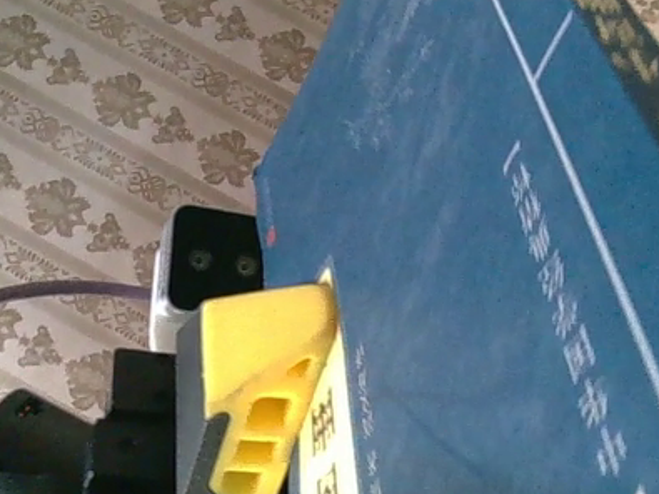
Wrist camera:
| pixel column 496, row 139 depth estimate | 10cm |
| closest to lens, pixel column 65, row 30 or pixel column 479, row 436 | pixel column 479, row 436 |
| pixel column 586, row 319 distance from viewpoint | 8cm |
